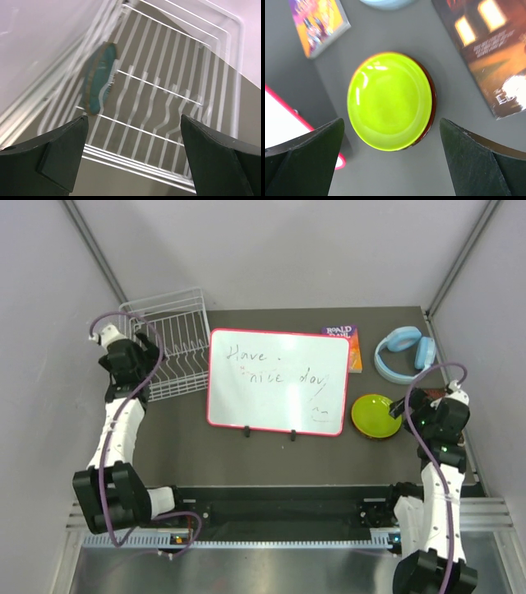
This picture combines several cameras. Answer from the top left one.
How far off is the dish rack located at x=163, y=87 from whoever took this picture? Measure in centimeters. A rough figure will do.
around 39 cm
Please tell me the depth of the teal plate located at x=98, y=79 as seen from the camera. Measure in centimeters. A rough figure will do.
around 27 cm
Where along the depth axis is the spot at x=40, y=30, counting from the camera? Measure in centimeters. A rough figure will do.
around 27 cm
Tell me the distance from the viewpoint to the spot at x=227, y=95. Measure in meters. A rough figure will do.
around 0.45 m
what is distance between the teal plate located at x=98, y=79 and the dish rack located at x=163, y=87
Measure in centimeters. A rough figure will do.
around 18 cm
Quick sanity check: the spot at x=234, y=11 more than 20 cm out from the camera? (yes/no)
yes
